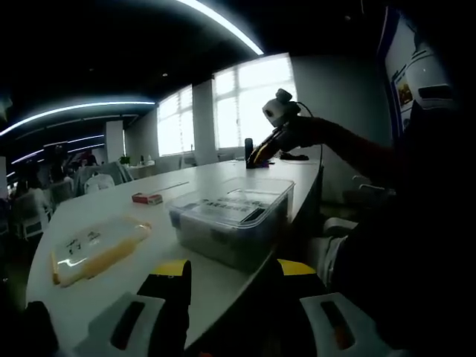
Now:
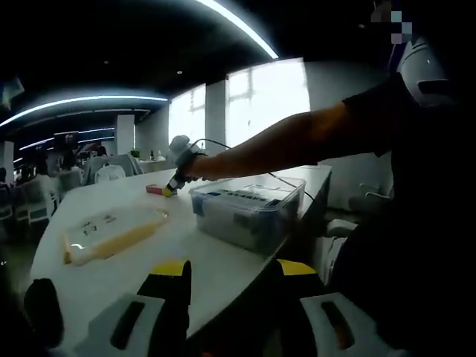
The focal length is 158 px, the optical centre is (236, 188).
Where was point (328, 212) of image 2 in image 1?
[322, 206]
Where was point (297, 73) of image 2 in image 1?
[283, 68]
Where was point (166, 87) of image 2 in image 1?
[153, 90]
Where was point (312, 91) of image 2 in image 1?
[299, 87]
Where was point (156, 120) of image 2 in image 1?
[145, 125]
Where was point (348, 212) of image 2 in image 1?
[342, 205]
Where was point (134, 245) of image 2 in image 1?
[117, 263]
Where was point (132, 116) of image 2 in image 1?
[121, 122]
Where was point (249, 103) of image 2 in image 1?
[236, 101]
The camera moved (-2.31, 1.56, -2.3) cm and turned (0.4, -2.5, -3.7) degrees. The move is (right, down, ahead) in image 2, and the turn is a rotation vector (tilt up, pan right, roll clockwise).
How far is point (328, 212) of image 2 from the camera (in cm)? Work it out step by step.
Same point in image 1: (322, 206)
Lens distortion: too large to triangulate
Depth by eye ~ 215.1 cm
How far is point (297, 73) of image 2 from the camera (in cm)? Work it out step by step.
Same point in image 1: (283, 68)
Lens distortion: too large to triangulate
Depth by eye ~ 202.8 cm
